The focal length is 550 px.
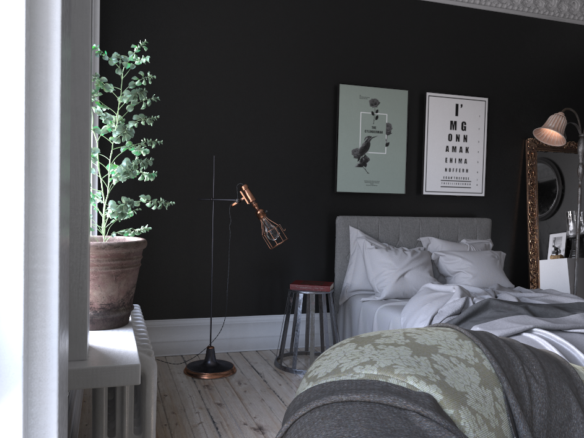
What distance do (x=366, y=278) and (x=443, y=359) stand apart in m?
4.05

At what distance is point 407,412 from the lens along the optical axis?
0.86m

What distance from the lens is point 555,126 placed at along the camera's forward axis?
17.6 ft

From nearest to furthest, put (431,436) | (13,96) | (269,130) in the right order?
(13,96), (431,436), (269,130)

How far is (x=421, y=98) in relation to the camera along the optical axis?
572 centimetres

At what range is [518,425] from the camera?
1.08m

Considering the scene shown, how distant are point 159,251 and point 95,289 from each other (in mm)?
2915

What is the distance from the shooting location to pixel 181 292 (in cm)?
500

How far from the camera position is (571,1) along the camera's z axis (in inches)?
246

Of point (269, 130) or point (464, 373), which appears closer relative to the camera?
point (464, 373)

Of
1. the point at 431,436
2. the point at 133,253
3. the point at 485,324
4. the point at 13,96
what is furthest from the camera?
the point at 485,324

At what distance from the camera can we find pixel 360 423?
31.6 inches

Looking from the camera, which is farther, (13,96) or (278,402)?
(278,402)

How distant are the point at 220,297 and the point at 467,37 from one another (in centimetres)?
375

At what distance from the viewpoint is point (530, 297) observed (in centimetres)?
440

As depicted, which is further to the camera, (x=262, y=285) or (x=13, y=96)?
(x=262, y=285)

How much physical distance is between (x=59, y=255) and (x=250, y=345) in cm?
469

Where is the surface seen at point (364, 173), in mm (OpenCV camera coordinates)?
(722, -457, 5493)

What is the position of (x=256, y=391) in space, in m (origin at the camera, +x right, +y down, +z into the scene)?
(-0.27, 1.29, 4.09)

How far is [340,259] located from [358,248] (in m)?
0.22

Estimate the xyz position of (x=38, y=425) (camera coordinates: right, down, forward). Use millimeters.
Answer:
(-296, 242, 635)

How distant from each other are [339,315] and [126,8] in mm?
3378

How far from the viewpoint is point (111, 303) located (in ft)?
6.84
